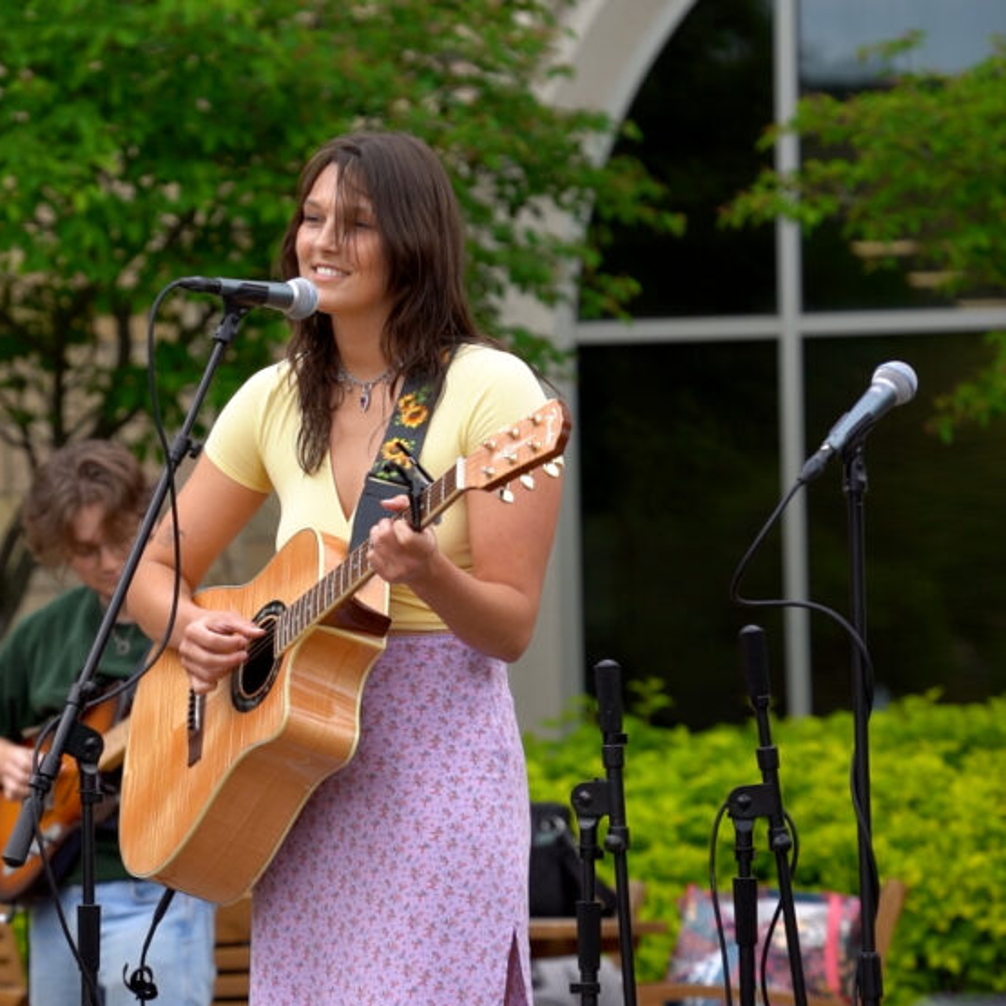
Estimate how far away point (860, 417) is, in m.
6.809
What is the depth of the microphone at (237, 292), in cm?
666.4
